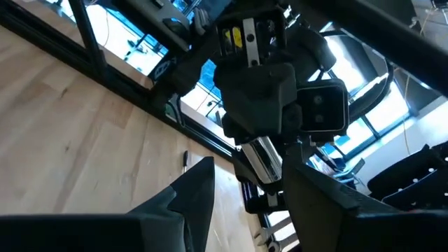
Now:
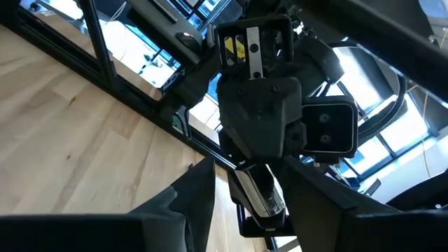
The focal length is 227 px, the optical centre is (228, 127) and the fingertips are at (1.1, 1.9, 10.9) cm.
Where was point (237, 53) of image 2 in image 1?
[235, 43]
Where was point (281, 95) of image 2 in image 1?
[277, 80]
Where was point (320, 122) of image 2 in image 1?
[314, 104]
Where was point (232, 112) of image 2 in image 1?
[233, 96]
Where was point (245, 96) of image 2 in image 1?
[243, 81]
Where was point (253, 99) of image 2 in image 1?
[252, 84]
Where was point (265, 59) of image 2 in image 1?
[261, 48]
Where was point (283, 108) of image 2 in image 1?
[280, 91]
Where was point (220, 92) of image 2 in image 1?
[217, 79]
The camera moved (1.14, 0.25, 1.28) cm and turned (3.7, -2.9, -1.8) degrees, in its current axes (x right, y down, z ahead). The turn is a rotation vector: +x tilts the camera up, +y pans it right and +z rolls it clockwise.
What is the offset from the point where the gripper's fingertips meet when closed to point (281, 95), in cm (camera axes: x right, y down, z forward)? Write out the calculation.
Same point in image 1: (277, 80)
Lens distortion: small
Corrected for the turn = (277, 80) rotated by (-3.7, 2.9, 1.8) degrees = (290, 96)
Disparity in x = 290 - 281 = 9 px, too small to triangulate
Estimated depth: about 15.3 cm
Right of the camera = (x - centre x) * depth / focal length = (281 - 228) * 15.3 / 227 = 3.6 cm
Down from the camera = (y - centre y) * depth / focal length = (95 - 127) * 15.3 / 227 = -2.2 cm
Offset = (right, down, depth) - fingertips = (3.6, -2.2, 15.3) - (1.1, 1.9, 10.9) = (2.5, -4.1, 4.4) cm
Between the fingers? no
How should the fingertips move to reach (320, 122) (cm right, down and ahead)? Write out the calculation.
Same point in image 1: (314, 104)
Lens distortion: small
Corrected for the turn = (314, 104) rotated by (-3.7, 2.9, 1.8) degrees = (327, 121)
Disparity in x = 327 - 320 = 7 px, too small to triangulate
Estimated depth: about 19.5 cm
Right of the camera = (x - centre x) * depth / focal length = (320 - 228) * 19.5 / 227 = 7.9 cm
Down from the camera = (y - centre y) * depth / focal length = (122 - 127) * 19.5 / 227 = -0.4 cm
Offset = (right, down, depth) - fingertips = (7.9, -0.4, 19.5) - (1.1, 1.9, 10.9) = (6.8, -2.3, 8.6) cm
Between the fingers? no
